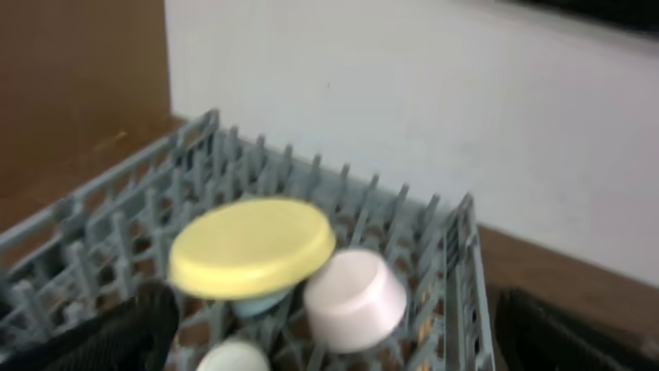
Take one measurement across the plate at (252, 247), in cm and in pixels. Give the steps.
Physical span ≈ 16.9 cm
Edges: (170, 249), (334, 249)
Apparent span = 334 - 170 = 164 px
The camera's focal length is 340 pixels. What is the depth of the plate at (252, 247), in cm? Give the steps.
Depth = focal length · physical span / apparent span = 340 · 16.9 / 164 = 35.0 cm
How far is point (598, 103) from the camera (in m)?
0.52
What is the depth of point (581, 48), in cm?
49.4
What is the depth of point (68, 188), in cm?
52.5
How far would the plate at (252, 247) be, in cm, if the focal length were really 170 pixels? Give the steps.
Depth = focal length · physical span / apparent span = 170 · 16.9 / 164 = 17.5 cm
